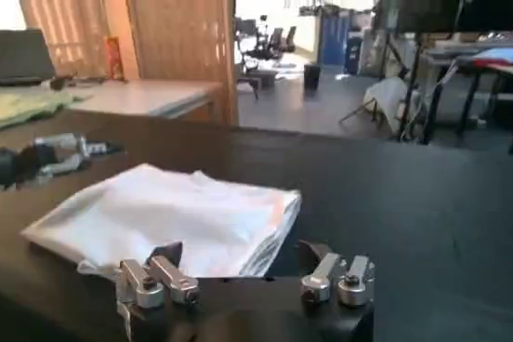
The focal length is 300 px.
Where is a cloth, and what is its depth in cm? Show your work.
Position in the image: (152, 208)
Edges: (32, 224), (294, 218)
Size in pixels = sqrt((294 - 32)^2 + (224 - 218)^2) = 262 px
Actual size ≈ 33.2 cm
Distance = focal length * actual size / size in pixels = 300 * 33.2 / 262 = 38.0 cm
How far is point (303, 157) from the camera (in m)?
0.581
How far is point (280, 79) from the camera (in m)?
5.925
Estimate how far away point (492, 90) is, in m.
3.241
